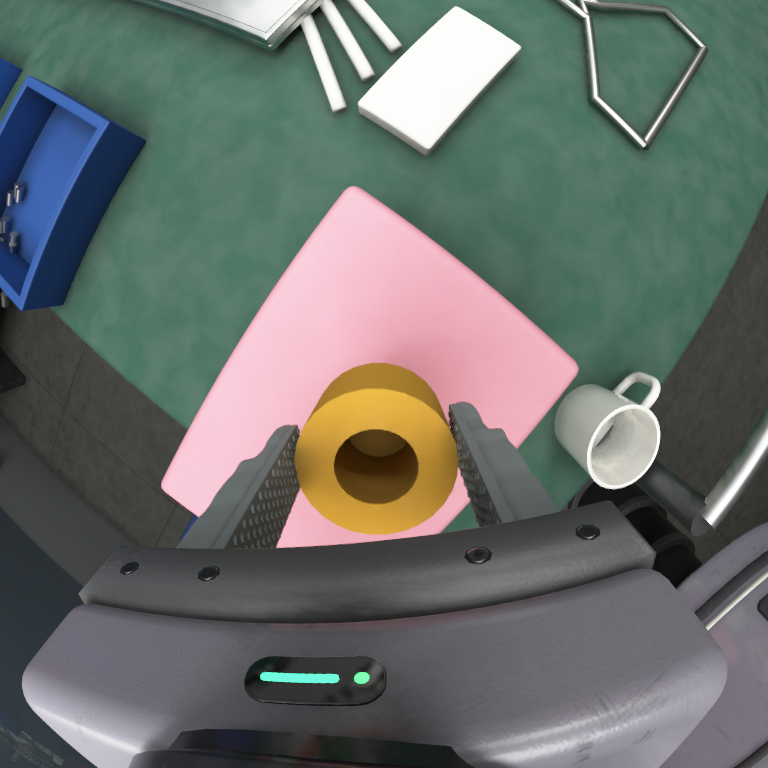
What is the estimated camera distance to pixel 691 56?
1.006 feet

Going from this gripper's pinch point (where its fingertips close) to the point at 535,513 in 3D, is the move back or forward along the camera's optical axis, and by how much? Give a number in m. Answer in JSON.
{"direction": "back", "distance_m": 0.096}

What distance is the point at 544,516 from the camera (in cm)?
7.0

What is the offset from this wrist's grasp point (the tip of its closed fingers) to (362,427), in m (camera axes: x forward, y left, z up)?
(-0.023, 0.005, 0.008)

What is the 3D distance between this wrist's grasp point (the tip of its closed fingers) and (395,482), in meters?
0.023

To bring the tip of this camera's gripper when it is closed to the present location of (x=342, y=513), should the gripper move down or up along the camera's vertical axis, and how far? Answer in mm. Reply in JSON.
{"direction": "down", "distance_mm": 33}

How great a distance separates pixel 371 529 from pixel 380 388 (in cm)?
6.7

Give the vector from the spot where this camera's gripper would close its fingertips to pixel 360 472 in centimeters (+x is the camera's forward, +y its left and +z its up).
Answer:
(1.1, 0.8, -1.9)

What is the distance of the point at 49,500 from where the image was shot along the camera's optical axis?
3.752 ft

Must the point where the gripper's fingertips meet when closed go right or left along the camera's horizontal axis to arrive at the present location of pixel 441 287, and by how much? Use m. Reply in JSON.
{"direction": "right", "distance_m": 0.043}

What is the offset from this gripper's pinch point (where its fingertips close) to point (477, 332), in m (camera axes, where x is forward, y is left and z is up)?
(0.088, -0.069, 0.061)

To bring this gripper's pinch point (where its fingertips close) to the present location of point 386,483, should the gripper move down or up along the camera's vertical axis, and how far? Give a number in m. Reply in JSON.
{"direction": "down", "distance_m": 0.023}

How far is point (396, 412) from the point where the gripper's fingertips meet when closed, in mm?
29

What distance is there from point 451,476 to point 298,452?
66 mm

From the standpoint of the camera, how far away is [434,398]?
0.188 meters

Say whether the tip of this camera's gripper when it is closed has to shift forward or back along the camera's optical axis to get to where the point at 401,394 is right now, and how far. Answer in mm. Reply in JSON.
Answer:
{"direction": "back", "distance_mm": 26}

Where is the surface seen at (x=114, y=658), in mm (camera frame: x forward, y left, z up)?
(42, 42, -43)

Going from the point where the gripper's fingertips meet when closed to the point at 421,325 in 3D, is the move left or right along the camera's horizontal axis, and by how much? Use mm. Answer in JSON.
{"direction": "right", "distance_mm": 30}

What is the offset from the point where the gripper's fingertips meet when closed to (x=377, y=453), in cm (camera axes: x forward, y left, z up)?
(3.4, 0.0, -1.3)

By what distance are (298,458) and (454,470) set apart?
2.62 inches
